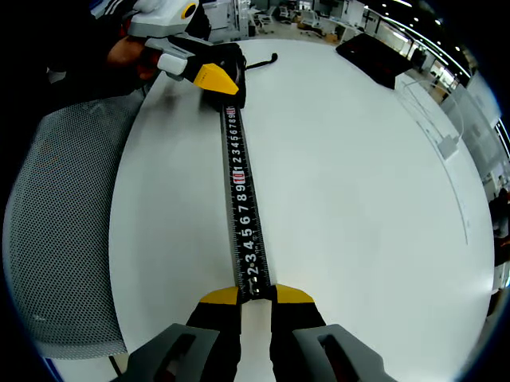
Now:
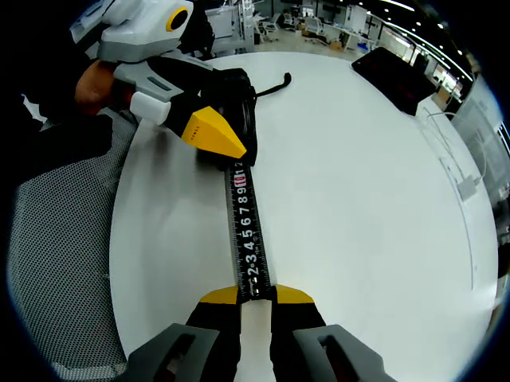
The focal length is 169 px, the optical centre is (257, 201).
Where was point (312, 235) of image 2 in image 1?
[291, 152]
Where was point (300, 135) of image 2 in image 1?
[281, 92]
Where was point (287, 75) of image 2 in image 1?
[274, 54]
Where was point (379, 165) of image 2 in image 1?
[351, 113]
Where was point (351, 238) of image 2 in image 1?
[326, 157]
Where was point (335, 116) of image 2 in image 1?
[313, 82]
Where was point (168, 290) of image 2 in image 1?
[165, 203]
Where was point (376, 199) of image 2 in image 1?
[347, 134]
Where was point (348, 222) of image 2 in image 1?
[322, 146]
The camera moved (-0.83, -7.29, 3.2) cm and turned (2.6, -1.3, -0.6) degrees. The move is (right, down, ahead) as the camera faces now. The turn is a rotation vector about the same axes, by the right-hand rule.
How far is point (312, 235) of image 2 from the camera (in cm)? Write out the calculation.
Same point in image 1: (291, 152)
Lens distortion: small
With the camera's turn undone = (291, 152) rotated by (-2.6, 1.3, 0.6) degrees = (295, 160)
Shift in y = 160 − 235 = -75 px
Pixels from centre = 160 − 201 = -41 px
Depth = (focal length × move down − pixels from centre × move ahead) ÷ shift = (169 × (-7.29) − (-41) × 3.2) ÷ (-75) = (-1232.01 − (-131.2)) ÷ (-75) = -1100.81 ÷ (-75) = 14.7 cm
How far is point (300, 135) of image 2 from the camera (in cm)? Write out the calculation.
Same point in image 1: (281, 92)
Lens distortion: too large to triangulate
Depth ≈ 18.4 cm
